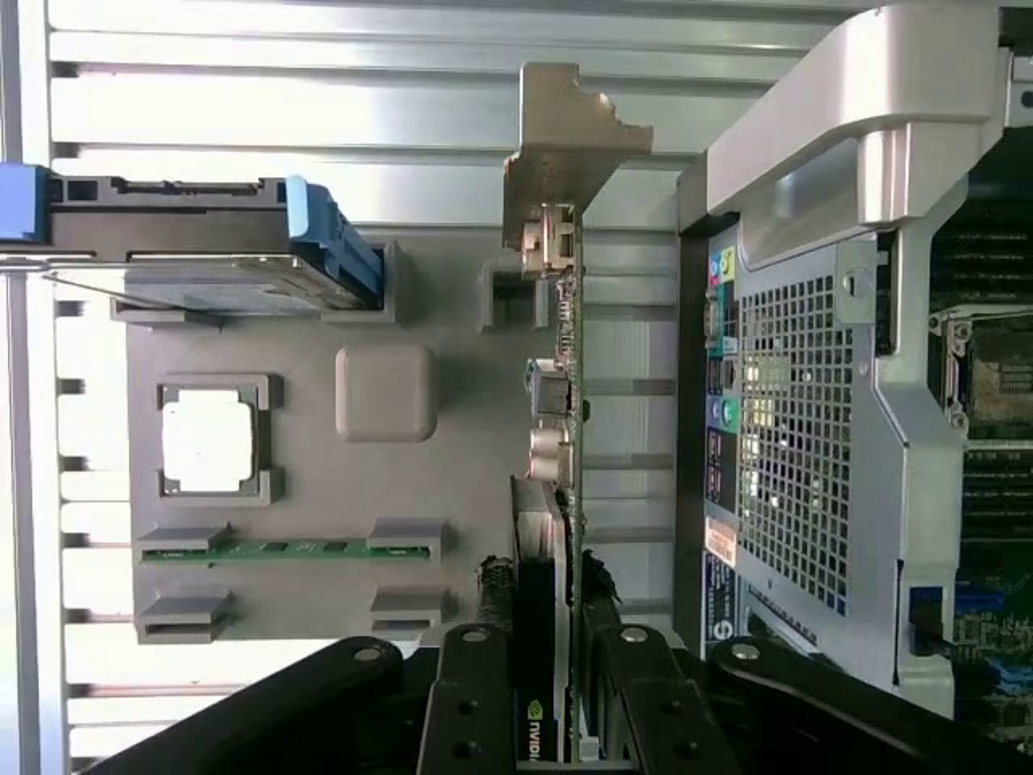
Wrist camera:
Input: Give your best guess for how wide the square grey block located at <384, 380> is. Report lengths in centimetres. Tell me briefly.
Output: The estimated width of the square grey block located at <384, 380> is 2.9 centimetres.
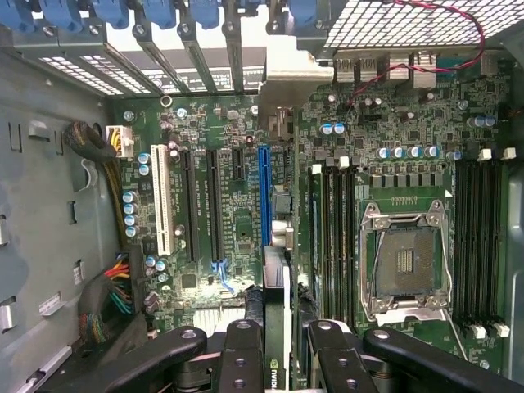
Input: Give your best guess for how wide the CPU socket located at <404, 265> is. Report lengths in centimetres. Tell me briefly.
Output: The estimated width of the CPU socket located at <404, 265> is 7.4 centimetres.
